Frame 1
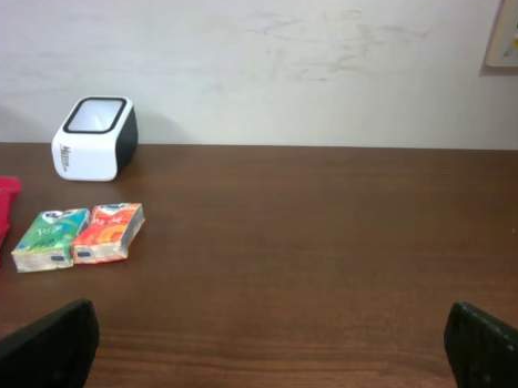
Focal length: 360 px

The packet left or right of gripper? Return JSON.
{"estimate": "left"}
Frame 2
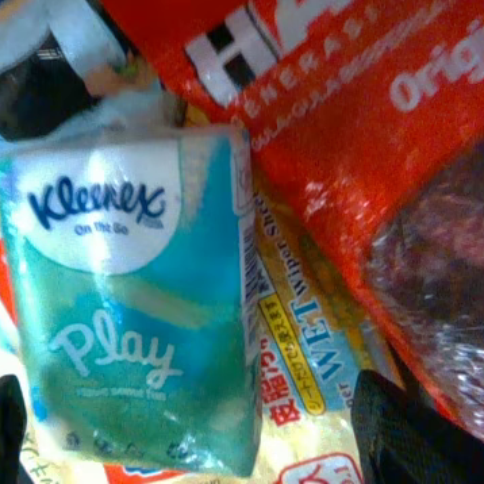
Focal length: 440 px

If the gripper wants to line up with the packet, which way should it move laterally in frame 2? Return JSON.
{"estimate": "left"}
